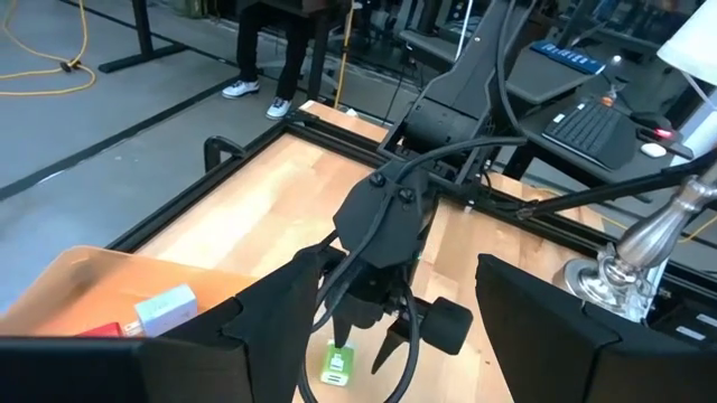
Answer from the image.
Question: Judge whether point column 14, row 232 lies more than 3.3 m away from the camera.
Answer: No.

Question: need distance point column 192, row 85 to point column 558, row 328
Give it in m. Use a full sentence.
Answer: The 3D distance between point column 192, row 85 and point column 558, row 328 comes to 3.000 m.

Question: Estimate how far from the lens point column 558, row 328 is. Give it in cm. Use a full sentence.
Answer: Measured from the camera, point column 558, row 328 is 6.7 cm away.

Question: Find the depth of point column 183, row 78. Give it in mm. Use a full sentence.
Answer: Point column 183, row 78 sits 2670 mm from the camera.

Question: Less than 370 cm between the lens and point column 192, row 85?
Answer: Yes.

